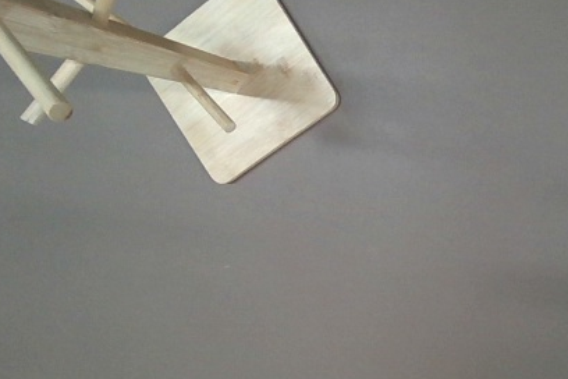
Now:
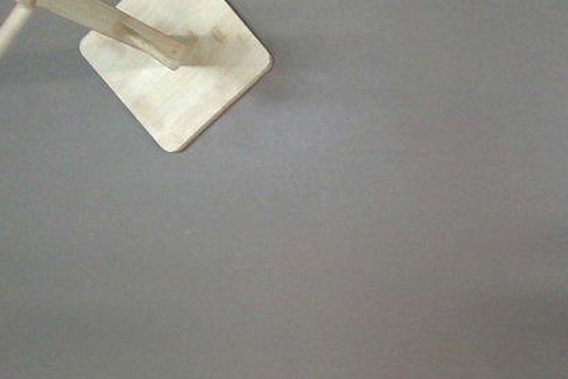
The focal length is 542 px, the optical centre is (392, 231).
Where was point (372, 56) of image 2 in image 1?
[447, 110]
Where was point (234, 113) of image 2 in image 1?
[291, 151]
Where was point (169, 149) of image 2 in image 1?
[218, 180]
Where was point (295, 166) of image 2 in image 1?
[348, 217]
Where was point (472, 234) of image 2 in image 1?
[529, 319]
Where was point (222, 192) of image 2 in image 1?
[268, 232]
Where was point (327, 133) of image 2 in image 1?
[387, 187]
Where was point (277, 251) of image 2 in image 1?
[318, 302]
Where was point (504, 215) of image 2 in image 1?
[567, 304]
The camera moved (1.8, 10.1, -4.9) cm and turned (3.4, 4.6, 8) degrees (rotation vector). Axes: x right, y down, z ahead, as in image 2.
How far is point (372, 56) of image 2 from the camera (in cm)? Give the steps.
Match in image 1: (447, 110)
Lens distortion: small
Corrected for the turn = (447, 110) rotated by (-3.4, -4.6, -8) degrees = (388, 140)
Disparity in y = 140 - 56 = 84 px
Pixels from centre = 140 - 231 = -91 px
Depth = (focal length * move down - pixels from centre * move ahead) / disparity = (542 * 10.1 - (-91) * (-4.9)) / 84 = (5474.2 - 445.9) / 84 = 5028.3 / 84 = 59.9 cm
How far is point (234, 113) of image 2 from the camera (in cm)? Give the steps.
Match in image 1: (291, 151)
Lens distortion: small
Corrected for the turn = (291, 151) rotated by (-3.4, -4.6, -8) degrees = (238, 200)
Disparity in y = 200 - 113 = 87 px
Pixels from centre = 200 - 231 = -31 px
Depth = (focal length * move down - pixels from centre * move ahead) / disparity = (542 * 10.1 - (-31) * (-4.9)) / 87 = (5474.2 - 151.9) / 87 = 5322.3 / 87 = 61.2 cm
